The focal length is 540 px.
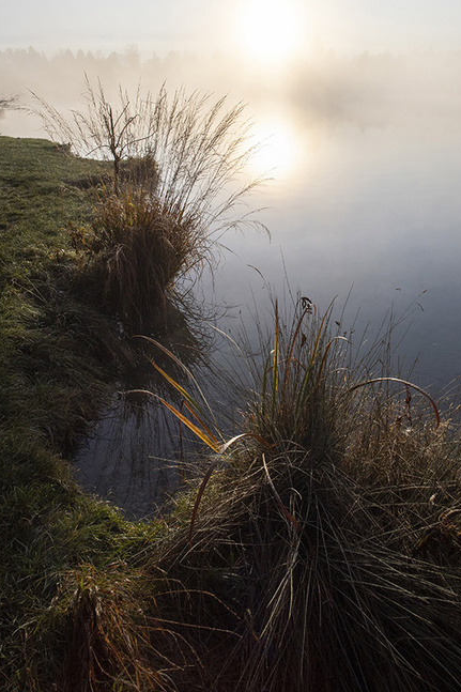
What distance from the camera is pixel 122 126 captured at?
4.66m

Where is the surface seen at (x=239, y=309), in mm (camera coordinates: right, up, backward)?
(86, 379, -5211)

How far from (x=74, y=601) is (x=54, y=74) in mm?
83196

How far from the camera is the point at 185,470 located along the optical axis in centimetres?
304

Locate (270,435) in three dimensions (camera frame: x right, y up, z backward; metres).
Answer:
(0.15, -0.33, -2.14)

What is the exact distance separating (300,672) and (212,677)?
0.32 metres

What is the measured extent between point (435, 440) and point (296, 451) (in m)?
0.61

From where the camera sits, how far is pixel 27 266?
4.69 meters

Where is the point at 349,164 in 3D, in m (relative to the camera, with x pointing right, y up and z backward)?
(3.00, 4.62, -12.96)

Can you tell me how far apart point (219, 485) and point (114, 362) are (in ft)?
6.68

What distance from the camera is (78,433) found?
3.40m

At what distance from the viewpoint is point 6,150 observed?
1032 cm

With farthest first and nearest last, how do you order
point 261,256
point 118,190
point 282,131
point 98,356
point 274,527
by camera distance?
1. point 282,131
2. point 261,256
3. point 118,190
4. point 98,356
5. point 274,527

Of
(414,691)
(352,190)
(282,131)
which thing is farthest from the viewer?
(282,131)

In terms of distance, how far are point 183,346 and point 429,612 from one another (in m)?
3.14

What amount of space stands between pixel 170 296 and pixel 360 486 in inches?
132

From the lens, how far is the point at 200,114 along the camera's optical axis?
14.6ft

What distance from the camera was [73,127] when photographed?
4993mm

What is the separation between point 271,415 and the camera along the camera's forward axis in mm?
2168

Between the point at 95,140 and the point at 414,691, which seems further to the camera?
the point at 95,140

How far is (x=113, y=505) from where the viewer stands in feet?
9.37

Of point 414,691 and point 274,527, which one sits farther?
point 274,527
